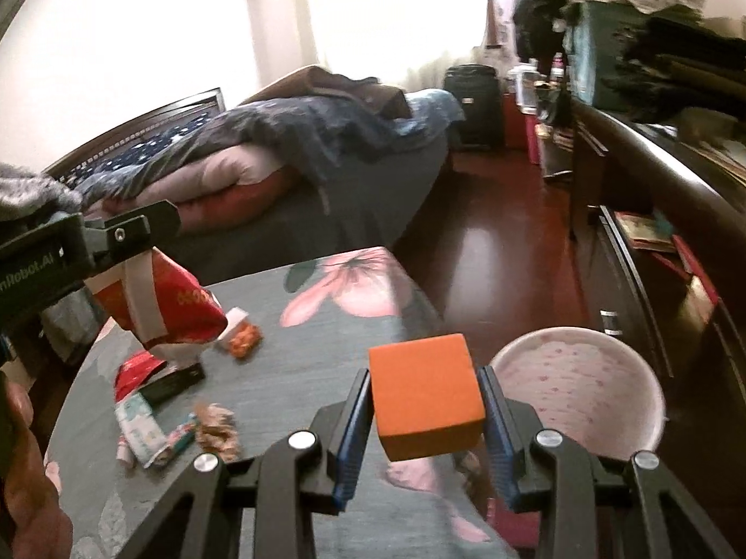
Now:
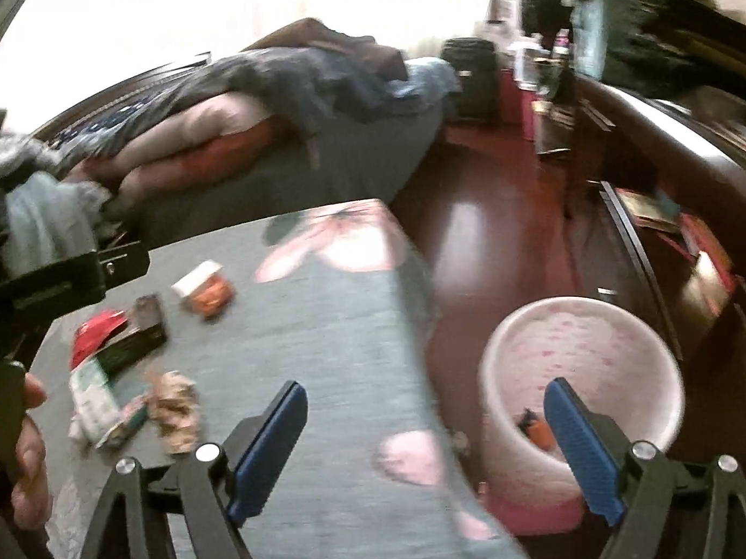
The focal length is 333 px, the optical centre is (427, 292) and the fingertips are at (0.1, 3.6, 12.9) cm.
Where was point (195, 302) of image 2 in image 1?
[228, 345]
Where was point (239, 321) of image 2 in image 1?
[268, 361]
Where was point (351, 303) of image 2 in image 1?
[364, 345]
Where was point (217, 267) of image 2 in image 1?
[244, 314]
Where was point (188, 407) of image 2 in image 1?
[229, 432]
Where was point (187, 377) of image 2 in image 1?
[226, 408]
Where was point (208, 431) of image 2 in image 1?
[246, 452]
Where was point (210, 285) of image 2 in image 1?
[240, 330]
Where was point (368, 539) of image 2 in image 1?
[375, 532]
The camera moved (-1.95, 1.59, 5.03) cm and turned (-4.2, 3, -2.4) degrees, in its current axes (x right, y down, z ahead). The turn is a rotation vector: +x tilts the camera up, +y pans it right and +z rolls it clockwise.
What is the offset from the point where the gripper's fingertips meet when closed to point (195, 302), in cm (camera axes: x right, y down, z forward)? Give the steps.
Match in image 1: (228, 345)
Lens distortion: too large to triangulate
Depth ≈ 26.3 cm
Right of the camera ≈ -22.3 cm
Down from the camera ≈ 0.9 cm
From the fingertips = (right, down, depth) − fingertips = (-22.3, 0.9, 26.3) − (0.1, 3.6, 12.9) = (-22.4, -2.7, 13.4) cm
Between the fingers? no
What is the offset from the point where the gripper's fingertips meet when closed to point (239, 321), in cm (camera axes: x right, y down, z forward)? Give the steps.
Match in image 1: (268, 361)
Lens distortion: too large to triangulate
Depth ≈ 25.3 cm
Right of the camera ≈ -16.2 cm
Down from the camera ≈ 2.5 cm
From the fingertips = (right, down, depth) − fingertips = (-16.2, 2.5, 25.3) − (0.1, 3.6, 12.9) = (-16.3, -1.1, 12.4) cm
Between the fingers? no
